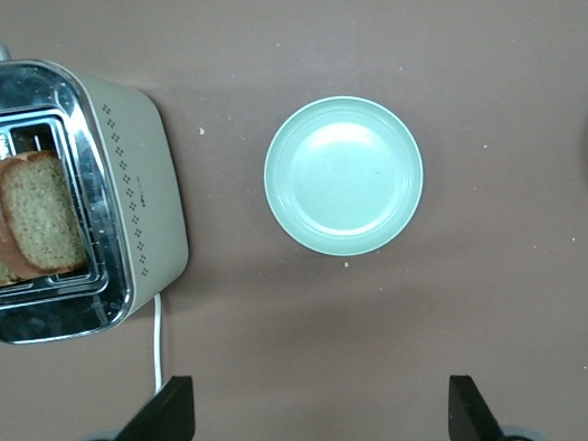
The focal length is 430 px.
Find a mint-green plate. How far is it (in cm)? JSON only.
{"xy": [342, 166], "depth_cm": 55.7}
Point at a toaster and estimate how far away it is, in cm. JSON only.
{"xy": [102, 127], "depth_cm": 38.8}
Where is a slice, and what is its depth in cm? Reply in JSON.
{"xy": [35, 233], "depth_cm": 35.6}
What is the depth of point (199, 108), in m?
0.546
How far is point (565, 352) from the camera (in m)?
0.618
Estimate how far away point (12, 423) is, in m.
0.599
